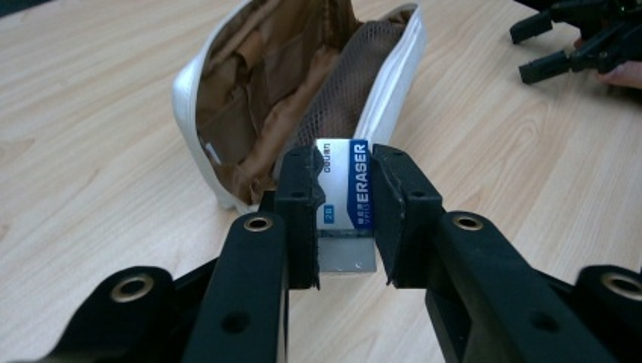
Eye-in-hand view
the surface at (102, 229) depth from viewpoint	22 centimeters.
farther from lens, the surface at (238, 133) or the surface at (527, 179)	The surface at (527, 179).
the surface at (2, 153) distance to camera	25 centimeters.
